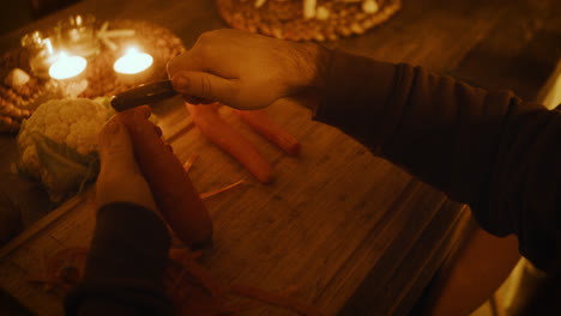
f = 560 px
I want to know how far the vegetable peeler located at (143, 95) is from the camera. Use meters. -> Approx. 0.472 meters.
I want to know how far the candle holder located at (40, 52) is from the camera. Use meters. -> Approx. 0.715 meters.
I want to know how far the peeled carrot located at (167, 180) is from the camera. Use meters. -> Approx. 0.496 meters.
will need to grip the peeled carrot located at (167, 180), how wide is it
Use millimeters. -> Approx. 35 millimeters.
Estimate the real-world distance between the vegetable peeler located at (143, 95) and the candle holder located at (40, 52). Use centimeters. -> Approx. 32.1 centimeters.
